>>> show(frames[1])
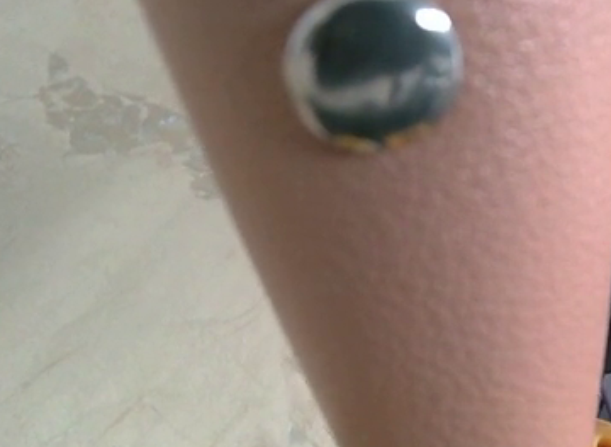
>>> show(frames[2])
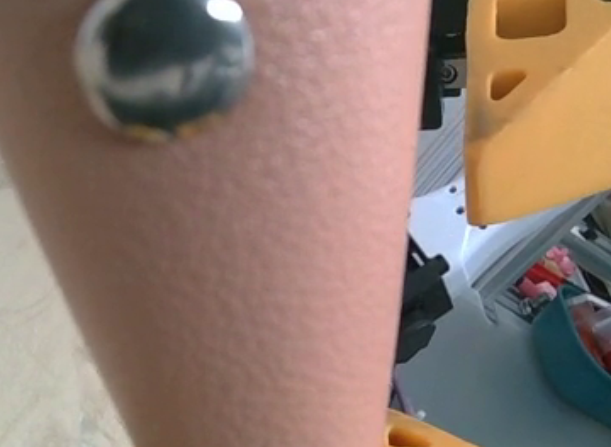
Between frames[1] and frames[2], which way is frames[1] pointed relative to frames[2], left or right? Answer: Left
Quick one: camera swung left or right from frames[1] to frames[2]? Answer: Right
